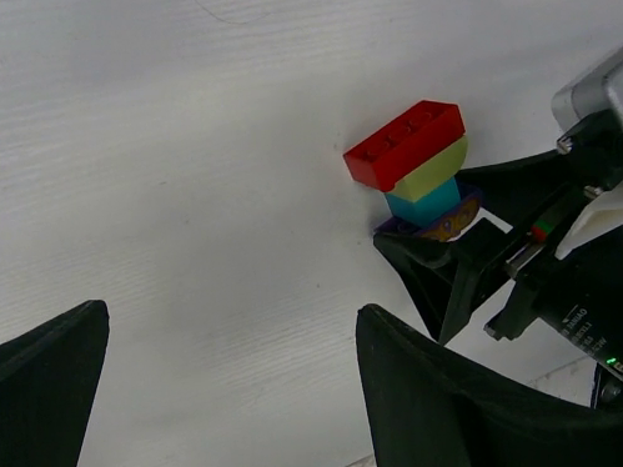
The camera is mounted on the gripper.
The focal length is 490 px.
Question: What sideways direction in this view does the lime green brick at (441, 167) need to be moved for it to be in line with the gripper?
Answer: left

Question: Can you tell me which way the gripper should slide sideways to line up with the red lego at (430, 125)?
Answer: right

